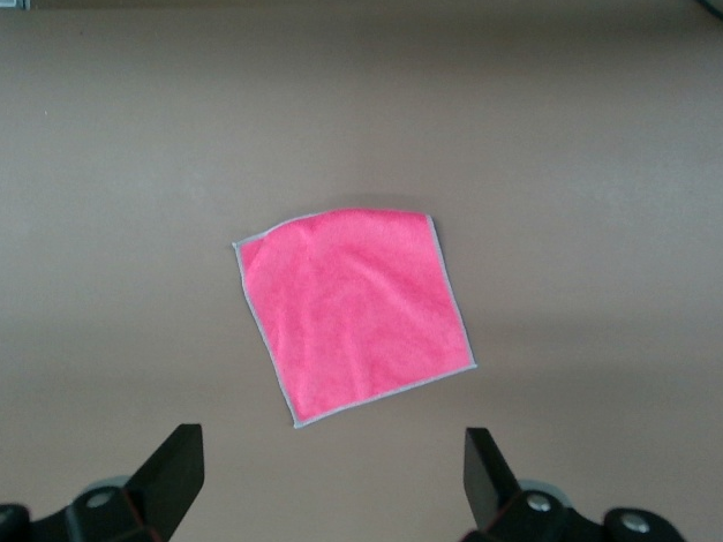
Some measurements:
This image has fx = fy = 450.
1. i need the depth for the surface at 353,236
Answer in inches. Just the number.
20
2. Give me the range from the camera to the surface at 479,248. Answer in inches. Just the number.
21
3. what depth is the surface at 152,294 at
Answer in inches. Just the number.
21
